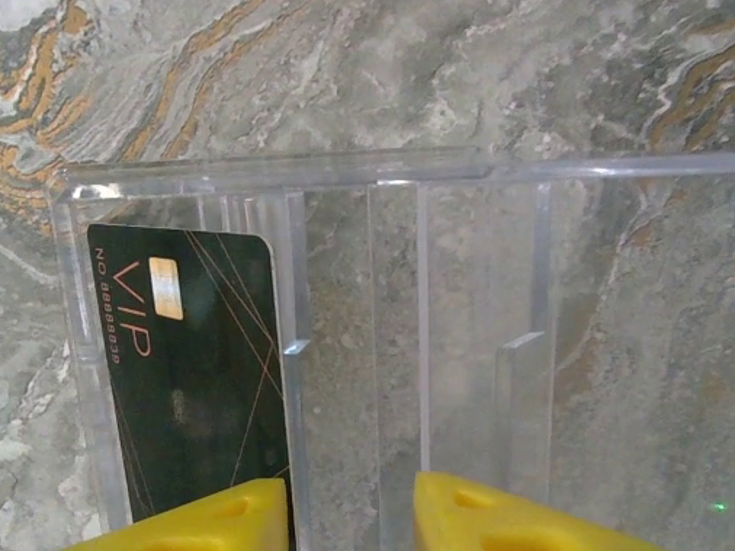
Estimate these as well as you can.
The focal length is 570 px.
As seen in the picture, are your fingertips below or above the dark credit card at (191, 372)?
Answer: below
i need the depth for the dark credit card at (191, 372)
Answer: 93 mm
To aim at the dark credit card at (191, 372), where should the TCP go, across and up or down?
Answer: left by 26 mm, then up by 20 mm
